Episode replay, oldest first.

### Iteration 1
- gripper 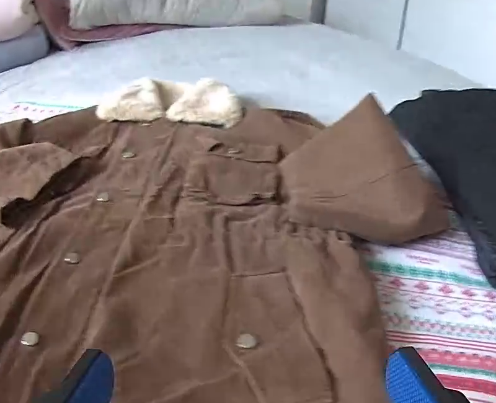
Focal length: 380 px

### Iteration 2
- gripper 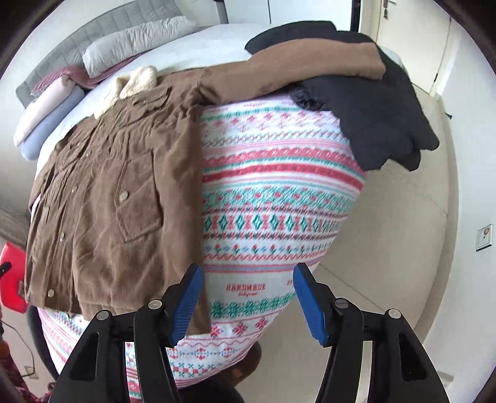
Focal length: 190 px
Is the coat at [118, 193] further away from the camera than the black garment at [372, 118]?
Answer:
yes
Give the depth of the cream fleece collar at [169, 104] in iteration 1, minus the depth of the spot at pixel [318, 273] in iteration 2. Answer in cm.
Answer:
11.3
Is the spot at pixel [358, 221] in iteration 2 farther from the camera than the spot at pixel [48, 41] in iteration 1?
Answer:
no
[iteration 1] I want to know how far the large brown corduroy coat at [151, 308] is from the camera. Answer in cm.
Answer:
31.9
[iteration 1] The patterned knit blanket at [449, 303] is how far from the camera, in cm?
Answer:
34.9
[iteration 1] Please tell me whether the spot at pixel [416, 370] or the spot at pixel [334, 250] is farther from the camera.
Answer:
spot at pixel [334, 250]
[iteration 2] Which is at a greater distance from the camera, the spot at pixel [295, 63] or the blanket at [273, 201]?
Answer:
spot at pixel [295, 63]
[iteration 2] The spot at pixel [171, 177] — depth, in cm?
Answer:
20.7
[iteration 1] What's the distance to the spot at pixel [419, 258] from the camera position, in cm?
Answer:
41.1
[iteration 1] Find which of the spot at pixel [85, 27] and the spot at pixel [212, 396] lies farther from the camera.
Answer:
spot at pixel [85, 27]
